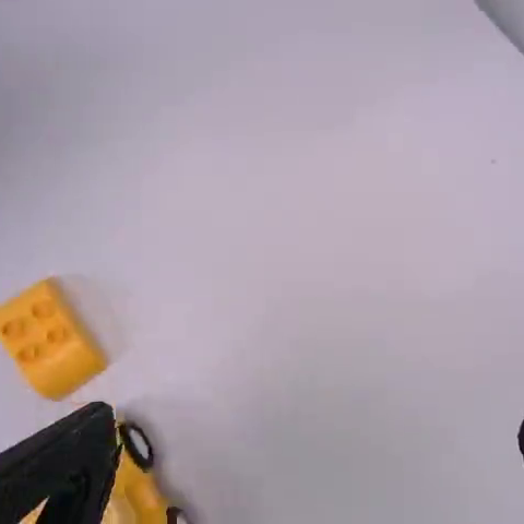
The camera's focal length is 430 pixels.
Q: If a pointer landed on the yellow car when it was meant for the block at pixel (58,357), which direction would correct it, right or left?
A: Left.
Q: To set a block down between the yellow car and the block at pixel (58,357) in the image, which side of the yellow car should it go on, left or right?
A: Left.
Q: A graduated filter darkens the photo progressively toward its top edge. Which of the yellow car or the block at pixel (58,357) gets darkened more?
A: The block.
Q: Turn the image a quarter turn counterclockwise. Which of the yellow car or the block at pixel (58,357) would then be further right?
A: The yellow car.
